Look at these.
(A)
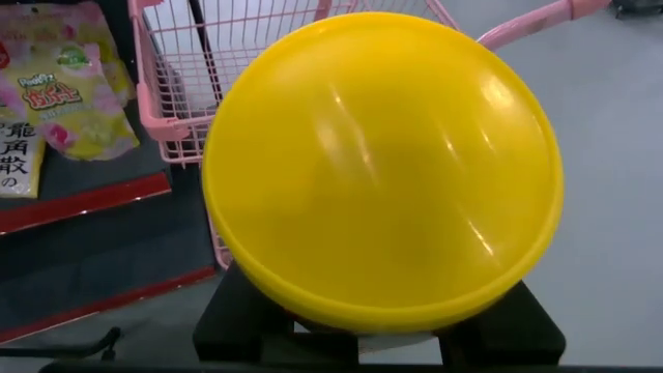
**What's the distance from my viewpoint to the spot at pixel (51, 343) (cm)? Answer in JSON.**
{"answer_cm": 87.0}

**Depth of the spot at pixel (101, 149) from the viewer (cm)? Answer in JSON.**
{"answer_cm": 58.9}

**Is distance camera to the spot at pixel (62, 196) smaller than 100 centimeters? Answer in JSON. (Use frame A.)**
{"answer": true}

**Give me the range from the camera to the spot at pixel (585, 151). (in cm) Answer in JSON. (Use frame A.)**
{"answer_cm": 154.5}

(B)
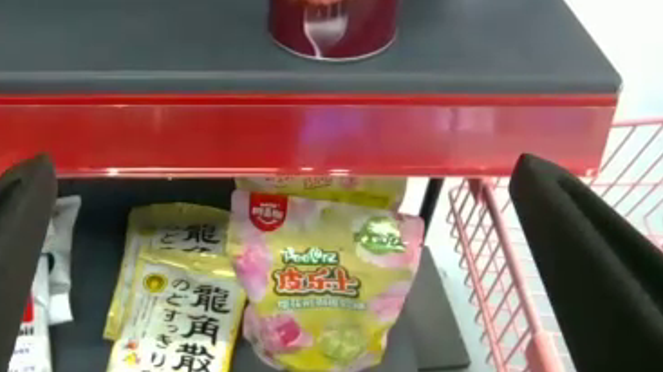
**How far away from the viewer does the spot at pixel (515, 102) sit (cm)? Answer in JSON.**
{"answer_cm": 29.2}

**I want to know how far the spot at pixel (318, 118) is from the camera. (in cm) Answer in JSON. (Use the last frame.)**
{"answer_cm": 27.9}

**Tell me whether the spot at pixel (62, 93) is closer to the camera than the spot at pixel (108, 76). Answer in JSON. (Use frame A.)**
{"answer": true}

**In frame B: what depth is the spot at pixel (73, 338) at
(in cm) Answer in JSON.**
{"answer_cm": 60.0}

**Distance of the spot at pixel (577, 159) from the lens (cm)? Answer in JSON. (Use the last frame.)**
{"answer_cm": 31.0}

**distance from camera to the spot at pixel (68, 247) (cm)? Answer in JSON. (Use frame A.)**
{"answer_cm": 90.1}

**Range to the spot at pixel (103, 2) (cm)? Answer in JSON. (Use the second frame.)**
{"answer_cm": 31.5}

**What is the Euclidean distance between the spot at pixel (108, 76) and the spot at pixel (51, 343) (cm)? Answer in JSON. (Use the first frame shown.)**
{"answer_cm": 73.5}

